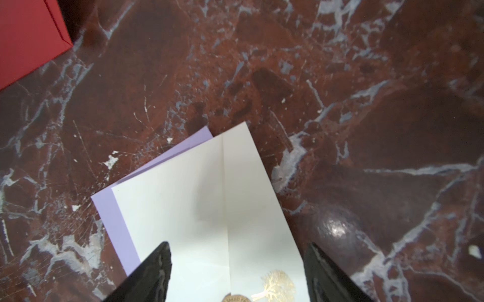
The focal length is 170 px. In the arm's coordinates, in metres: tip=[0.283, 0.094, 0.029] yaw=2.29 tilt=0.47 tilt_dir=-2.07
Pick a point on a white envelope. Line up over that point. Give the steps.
White envelope: pixel (209, 209)
Spot straight below the gripper: (242, 230)
Gap right in the picture: about -0.024 m
Gap up in the picture: about 0.013 m
Picture right, in the arm's axes = (cos(yaw), sin(yaw)) = (cos(2.29), sin(2.29)) = (-0.659, 0.752)
Picture up, in the arm's axes = (-sin(yaw), cos(yaw)) = (-0.752, -0.659)
Move = gap right * picture right + gap up * picture up = -0.024 * (-0.659, 0.752) + 0.013 * (-0.752, -0.659) = (0.006, -0.027) m
Target = tip + move = (0.283, 0.094) + (0.006, -0.027) = (0.289, 0.067) m
Distance to move = sqrt(0.006^2 + (-0.027)^2) = 0.028 m
Already lined up (within 0.02 m)? 0.028 >= 0.02, so no
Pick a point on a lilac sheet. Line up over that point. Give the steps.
Lilac sheet: pixel (115, 209)
Spot straight below the gripper: (242, 230)
Gap right in the picture: about -0.100 m
Gap up in the picture: about 0.008 m
Picture right, in the arm's axes = (cos(yaw), sin(yaw)) = (cos(2.29), sin(2.29)) = (-0.659, 0.752)
Picture up, in the arm's axes = (-sin(yaw), cos(yaw)) = (-0.752, -0.659)
Move = gap right * picture right + gap up * picture up = -0.100 * (-0.659, 0.752) + 0.008 * (-0.752, -0.659) = (0.060, -0.080) m
Target = tip + move = (0.283, 0.094) + (0.060, -0.080) = (0.343, 0.014) m
Distance to move = sqrt(0.060^2 + (-0.080)^2) = 0.100 m
Already lined up (within 0.02 m)? 0.100 >= 0.02, so no
